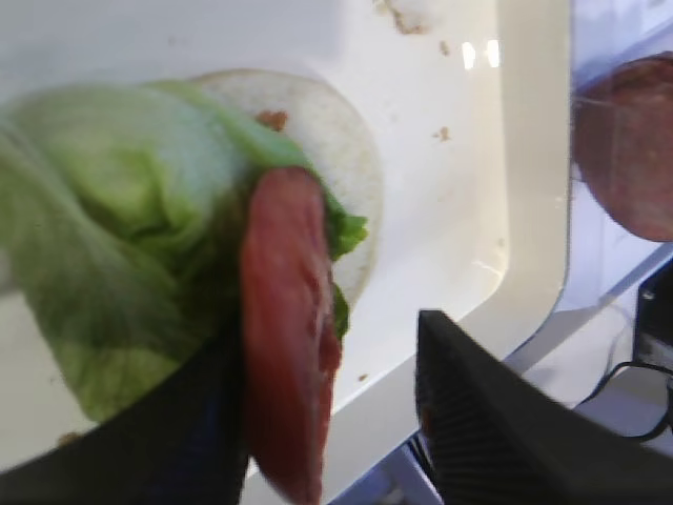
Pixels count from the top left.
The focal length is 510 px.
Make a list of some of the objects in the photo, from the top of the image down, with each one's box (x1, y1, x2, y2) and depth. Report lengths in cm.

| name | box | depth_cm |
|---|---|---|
| white tray | [0, 0, 570, 499] | 19.3 |
| dark red round object | [573, 52, 673, 241] | 20.2 |
| round bread slice | [195, 69, 383, 307] | 15.0 |
| green lettuce leaf | [0, 82, 366, 421] | 10.7 |

